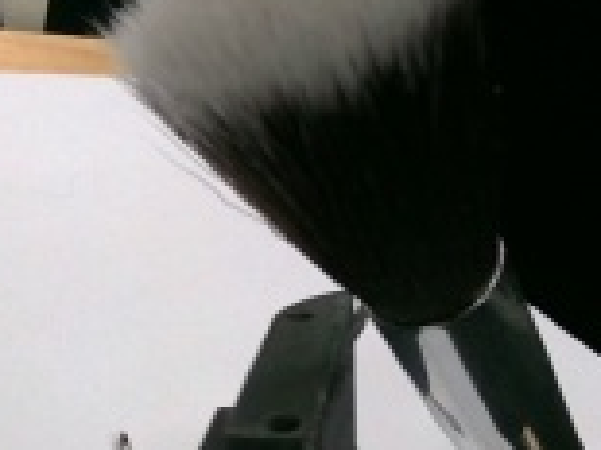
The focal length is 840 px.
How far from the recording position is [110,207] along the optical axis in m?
0.404

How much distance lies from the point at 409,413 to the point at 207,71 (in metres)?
0.318

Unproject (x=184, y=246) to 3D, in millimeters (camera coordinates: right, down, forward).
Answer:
(-52, 10, 400)

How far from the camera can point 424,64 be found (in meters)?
0.050

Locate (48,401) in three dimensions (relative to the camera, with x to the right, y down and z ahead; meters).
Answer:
(-0.081, 0.058, 0.281)

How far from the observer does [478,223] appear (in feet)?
0.202

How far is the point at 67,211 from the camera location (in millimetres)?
387

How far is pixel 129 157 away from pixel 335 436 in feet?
1.285

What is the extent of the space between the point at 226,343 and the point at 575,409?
0.614 feet

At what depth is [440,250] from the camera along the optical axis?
0.200ft

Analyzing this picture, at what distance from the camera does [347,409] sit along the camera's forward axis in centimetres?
8.9

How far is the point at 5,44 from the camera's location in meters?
0.568

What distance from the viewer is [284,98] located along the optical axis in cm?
4.9

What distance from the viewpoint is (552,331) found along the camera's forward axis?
1.576ft

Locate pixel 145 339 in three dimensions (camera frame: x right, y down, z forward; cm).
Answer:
(-5.8, 4.4, 32.9)
